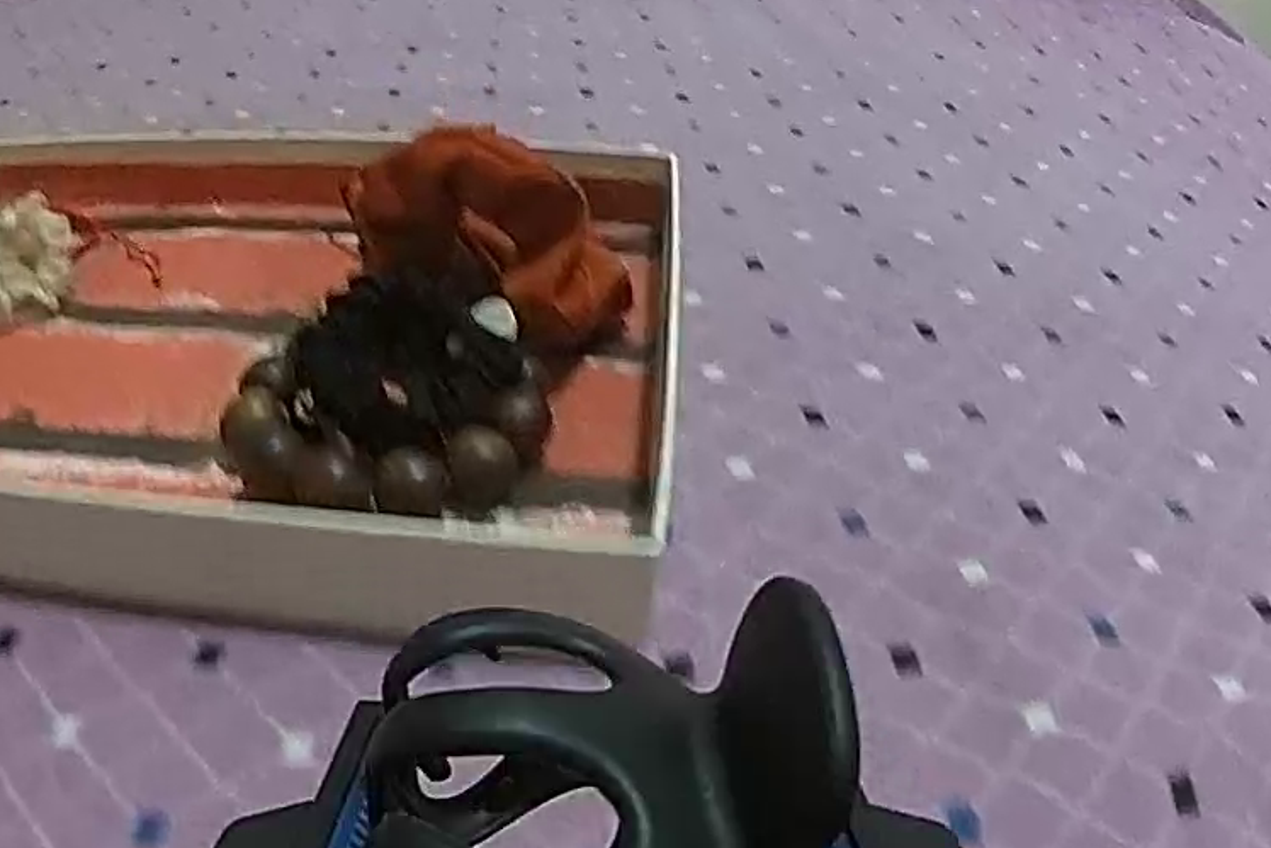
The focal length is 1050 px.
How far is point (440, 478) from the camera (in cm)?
25.9
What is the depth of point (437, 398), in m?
0.274
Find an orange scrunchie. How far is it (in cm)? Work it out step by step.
Pixel: (478, 204)
Edge pixels: (365, 167), (629, 295)
Apparent size = √((629 - 365)² + (295 - 167)²) = 293 px
Real size ≈ 9.1 cm
Distance = focal length × real size / apparent size = 1050 × 9.1 / 293 = 32.6 cm
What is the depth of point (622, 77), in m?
0.585
